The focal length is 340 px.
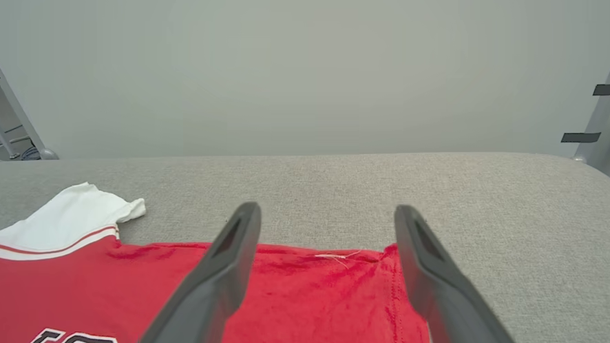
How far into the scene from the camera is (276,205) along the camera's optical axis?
1.204 feet

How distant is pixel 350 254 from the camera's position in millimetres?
287

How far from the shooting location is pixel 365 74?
60.5 centimetres

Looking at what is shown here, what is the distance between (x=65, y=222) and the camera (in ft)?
1.194

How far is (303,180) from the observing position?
1.352 feet

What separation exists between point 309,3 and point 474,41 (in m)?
0.277

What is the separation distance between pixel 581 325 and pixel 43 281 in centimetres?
44.2

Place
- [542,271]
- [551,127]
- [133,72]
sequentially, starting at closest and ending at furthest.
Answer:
[542,271]
[551,127]
[133,72]

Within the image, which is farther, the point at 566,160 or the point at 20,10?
the point at 20,10

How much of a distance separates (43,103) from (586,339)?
984mm

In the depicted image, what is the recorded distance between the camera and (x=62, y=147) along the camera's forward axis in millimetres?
821

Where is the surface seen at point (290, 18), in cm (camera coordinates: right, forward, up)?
(-2.3, 57.3, 25.7)

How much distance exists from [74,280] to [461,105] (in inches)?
24.41

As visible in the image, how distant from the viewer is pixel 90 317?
0.870ft

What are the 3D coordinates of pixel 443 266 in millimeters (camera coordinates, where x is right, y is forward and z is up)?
(33, 78, -23)

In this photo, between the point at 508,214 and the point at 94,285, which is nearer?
the point at 94,285

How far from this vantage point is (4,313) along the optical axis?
274 millimetres

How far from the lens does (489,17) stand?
0.523 m

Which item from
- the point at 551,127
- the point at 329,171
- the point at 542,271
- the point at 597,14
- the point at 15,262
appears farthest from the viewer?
the point at 551,127

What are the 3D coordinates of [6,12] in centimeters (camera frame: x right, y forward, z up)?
(-57.1, 64.3, 30.5)

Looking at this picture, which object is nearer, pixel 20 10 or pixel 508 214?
pixel 508 214

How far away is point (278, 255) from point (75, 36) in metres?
0.640

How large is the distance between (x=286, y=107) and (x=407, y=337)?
510 mm
